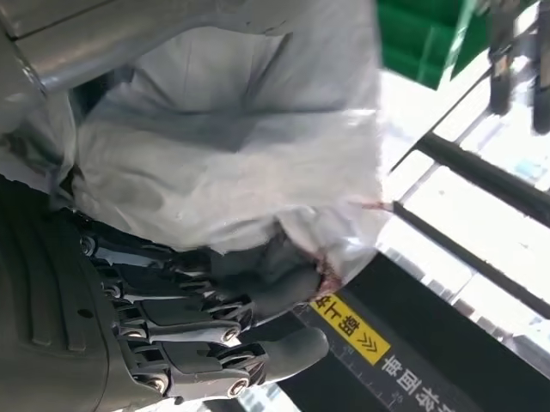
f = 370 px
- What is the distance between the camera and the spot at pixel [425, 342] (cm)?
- 30.3 centimetres.
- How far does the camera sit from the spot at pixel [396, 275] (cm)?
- 33.1 centimetres.
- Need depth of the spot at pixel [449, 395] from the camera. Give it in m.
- 0.285 metres.
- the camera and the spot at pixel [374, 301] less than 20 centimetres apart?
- No.
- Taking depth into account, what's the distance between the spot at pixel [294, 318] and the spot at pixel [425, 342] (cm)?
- 10.7 centimetres.
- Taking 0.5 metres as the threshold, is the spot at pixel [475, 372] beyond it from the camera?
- No.
